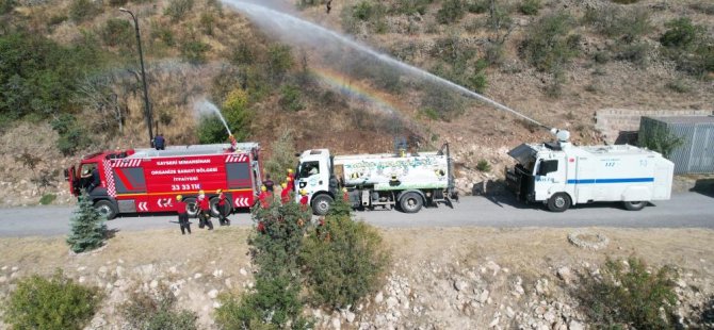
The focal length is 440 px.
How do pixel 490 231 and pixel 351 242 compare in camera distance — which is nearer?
pixel 351 242

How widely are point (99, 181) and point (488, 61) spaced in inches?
1017

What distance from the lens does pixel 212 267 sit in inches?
528

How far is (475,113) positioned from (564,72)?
9.38 metres

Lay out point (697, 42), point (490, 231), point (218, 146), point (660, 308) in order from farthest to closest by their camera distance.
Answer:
point (697, 42) > point (218, 146) > point (490, 231) > point (660, 308)

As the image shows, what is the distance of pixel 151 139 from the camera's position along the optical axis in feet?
67.5

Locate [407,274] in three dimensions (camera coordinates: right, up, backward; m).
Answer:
(1.50, -3.23, -12.99)

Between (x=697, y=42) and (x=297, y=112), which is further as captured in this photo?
(x=697, y=42)

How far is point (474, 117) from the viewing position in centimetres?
2503

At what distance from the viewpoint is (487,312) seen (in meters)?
12.0

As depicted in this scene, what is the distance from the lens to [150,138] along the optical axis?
21281 millimetres

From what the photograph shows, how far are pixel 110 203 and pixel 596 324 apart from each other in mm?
16848

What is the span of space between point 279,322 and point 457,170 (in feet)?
41.7

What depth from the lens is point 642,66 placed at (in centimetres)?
3030

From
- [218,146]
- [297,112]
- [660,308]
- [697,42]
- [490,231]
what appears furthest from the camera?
[697,42]

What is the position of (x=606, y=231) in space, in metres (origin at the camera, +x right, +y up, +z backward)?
(8.27, -2.20, -14.53)

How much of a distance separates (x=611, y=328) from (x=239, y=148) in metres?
13.5

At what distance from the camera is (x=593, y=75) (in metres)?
30.0

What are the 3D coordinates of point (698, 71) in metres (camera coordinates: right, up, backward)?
(22.38, 6.11, -28.78)

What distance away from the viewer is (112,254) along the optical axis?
14125 mm

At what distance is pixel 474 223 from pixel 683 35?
2736cm

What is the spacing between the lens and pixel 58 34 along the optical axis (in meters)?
34.1

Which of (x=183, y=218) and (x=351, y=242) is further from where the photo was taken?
(x=183, y=218)
